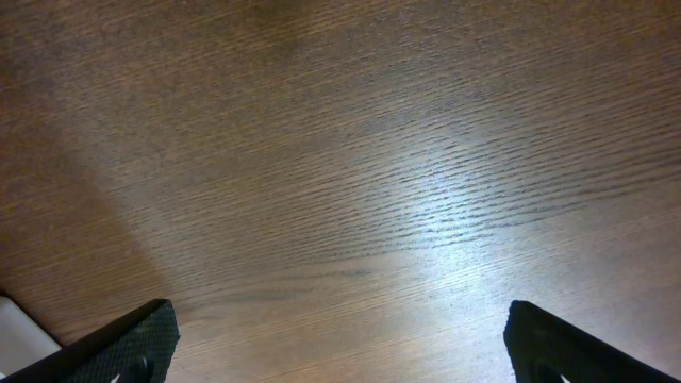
Question: How much larger is the depth of point x=236, y=254 than that of point x=577, y=340? Round it.
Answer: approx. 12 cm

Question: Work out how far point x=249, y=334 is from the camera's viewpoint. Round it.
Answer: approx. 22 cm

Question: Estimate the camera's range to point x=393, y=354. Round it.
Answer: approx. 24 cm

Question: Estimate depth: point x=325, y=78. Round it.
Answer: approx. 14 cm

Question: Let me know the depth of point x=358, y=270. Round it.
Answer: approx. 20 cm

